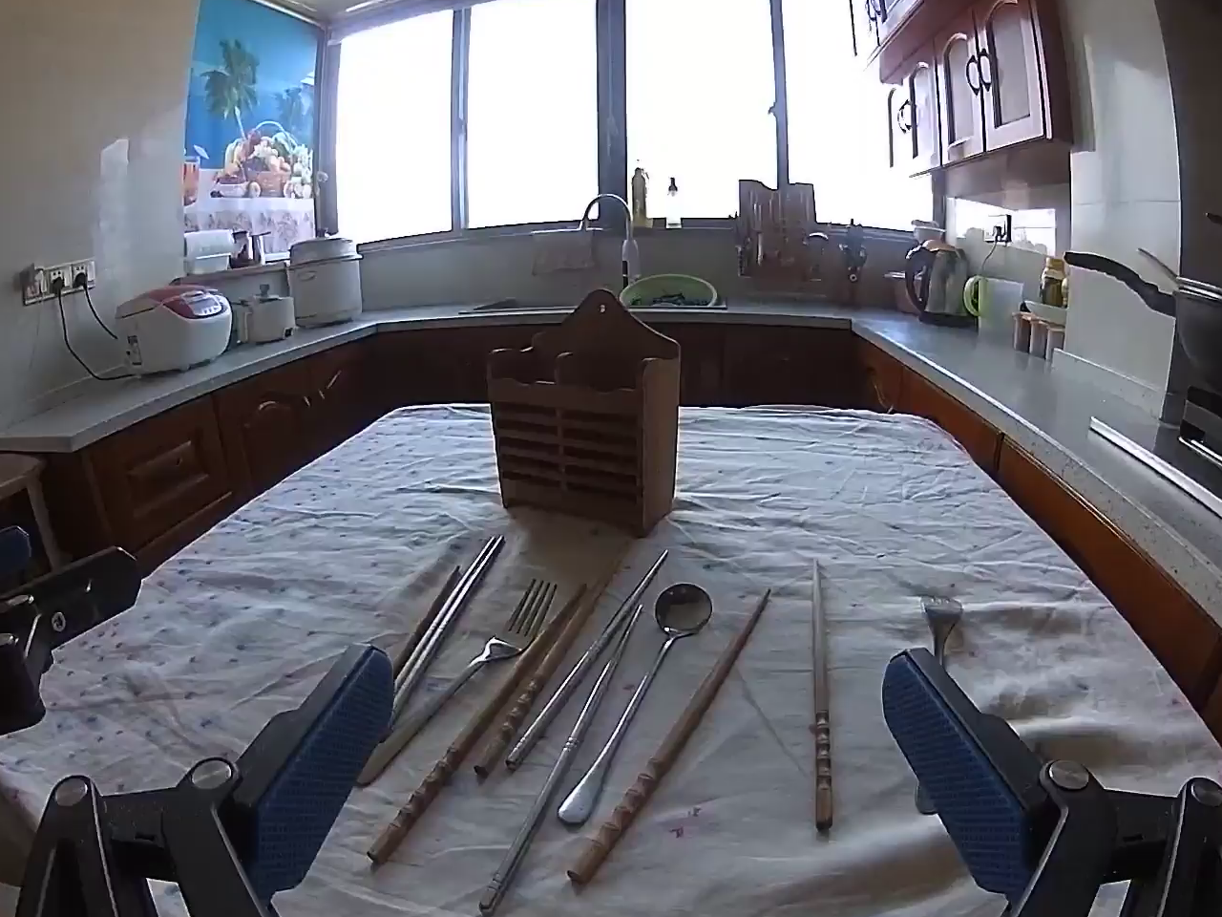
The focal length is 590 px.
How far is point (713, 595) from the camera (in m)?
0.384
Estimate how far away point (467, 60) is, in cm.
199.8
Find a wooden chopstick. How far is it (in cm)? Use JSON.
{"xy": [599, 847], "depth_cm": 20.2}
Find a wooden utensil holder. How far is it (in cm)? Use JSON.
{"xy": [587, 403], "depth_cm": 44.8}
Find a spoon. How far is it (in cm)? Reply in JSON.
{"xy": [683, 606], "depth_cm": 35.3}
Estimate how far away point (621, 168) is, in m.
2.108
